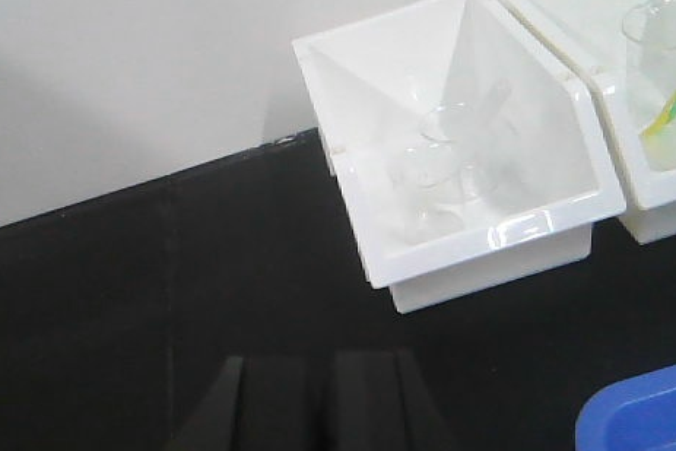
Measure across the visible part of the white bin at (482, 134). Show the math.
Physical size ~ 15.4 cm
Endpoints: (338, 181), (590, 100)
Size in the image = sqrt((590 - 338)**2 + (181 - 100)**2) = 265 px
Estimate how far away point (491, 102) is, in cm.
54.3
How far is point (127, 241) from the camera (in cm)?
63.4
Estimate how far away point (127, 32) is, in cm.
61.1
